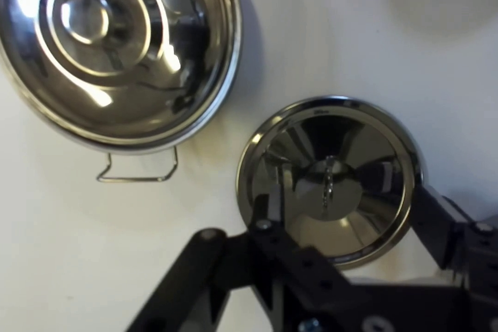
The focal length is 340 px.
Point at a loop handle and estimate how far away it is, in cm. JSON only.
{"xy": [328, 184], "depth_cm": 17.8}
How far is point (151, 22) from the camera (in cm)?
12.7
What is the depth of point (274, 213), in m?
0.14
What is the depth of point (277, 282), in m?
0.11
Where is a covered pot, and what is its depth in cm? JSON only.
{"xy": [119, 69], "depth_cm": 13.0}
